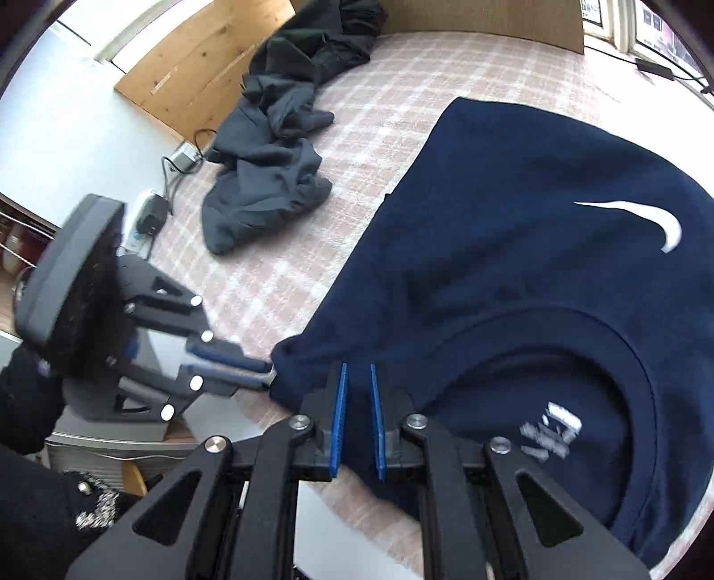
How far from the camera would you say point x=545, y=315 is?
About 11 centimeters.
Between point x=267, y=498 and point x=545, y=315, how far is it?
About 13 centimeters.
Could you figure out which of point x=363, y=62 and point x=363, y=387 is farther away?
Point x=363, y=62.
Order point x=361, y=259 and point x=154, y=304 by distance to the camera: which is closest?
Point x=154, y=304.
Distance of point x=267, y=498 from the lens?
About 5 centimeters.
